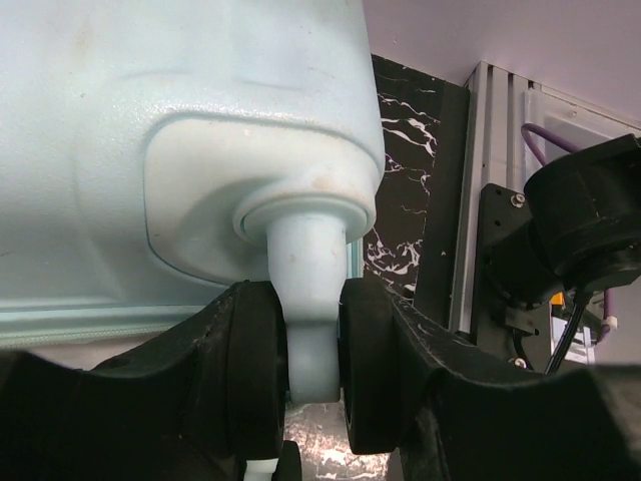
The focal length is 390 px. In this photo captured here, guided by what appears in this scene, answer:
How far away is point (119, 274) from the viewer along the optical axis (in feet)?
0.531

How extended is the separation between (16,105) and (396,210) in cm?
30.7

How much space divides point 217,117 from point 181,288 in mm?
84

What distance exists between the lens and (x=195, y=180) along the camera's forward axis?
0.431 ft

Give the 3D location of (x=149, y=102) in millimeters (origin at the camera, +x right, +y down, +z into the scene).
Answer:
(-55, -45, 124)

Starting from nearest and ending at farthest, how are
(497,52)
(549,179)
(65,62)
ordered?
(65,62) → (549,179) → (497,52)

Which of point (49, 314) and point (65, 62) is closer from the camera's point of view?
point (65, 62)

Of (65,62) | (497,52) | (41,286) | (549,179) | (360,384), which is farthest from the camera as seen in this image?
(497,52)

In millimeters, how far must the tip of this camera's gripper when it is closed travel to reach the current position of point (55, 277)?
108

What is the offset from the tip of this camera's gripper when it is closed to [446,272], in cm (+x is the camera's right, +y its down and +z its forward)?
(11.7, 0.7, 21.1)

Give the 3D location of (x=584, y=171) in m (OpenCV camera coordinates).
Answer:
(0.171, -0.047, 0.252)

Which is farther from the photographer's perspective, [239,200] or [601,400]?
[239,200]

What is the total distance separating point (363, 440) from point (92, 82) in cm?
13.2

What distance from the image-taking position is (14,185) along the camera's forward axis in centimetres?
12.2

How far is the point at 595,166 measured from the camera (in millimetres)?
250

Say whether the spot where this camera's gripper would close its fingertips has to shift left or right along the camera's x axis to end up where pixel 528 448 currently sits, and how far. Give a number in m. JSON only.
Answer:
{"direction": "right", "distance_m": 0.018}

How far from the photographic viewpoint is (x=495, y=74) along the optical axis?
514mm

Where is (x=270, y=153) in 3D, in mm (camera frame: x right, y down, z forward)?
(-17, -30, 132)

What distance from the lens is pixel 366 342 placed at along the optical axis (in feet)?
0.294

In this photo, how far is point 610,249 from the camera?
0.239m

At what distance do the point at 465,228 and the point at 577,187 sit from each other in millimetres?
136

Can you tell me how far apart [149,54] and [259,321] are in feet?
0.321

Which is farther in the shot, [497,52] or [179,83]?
[497,52]

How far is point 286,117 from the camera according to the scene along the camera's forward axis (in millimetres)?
133

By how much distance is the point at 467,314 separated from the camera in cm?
33.9

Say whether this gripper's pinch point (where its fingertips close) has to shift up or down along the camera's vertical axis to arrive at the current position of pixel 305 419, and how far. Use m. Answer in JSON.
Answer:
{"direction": "down", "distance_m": 0.104}

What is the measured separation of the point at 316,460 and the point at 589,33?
54.4 centimetres
